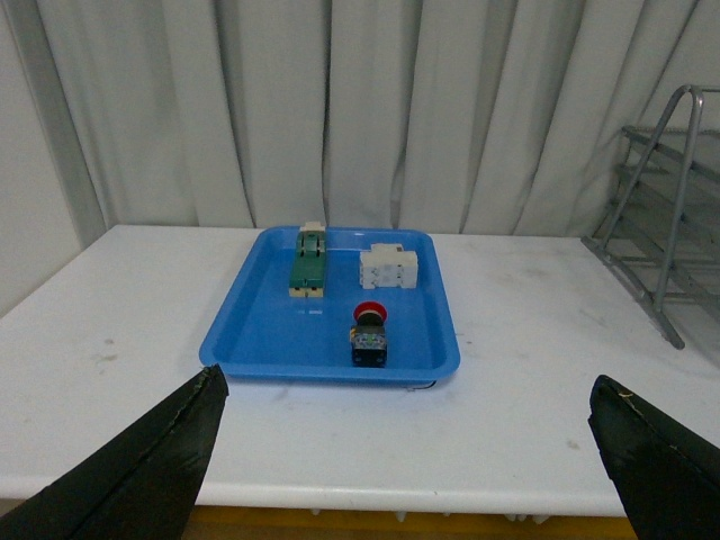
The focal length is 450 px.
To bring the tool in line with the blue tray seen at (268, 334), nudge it left.
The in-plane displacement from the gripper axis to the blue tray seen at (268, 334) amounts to 0.114 meters to the left and 0.249 meters down.
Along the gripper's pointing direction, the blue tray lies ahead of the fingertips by 0.340 meters.
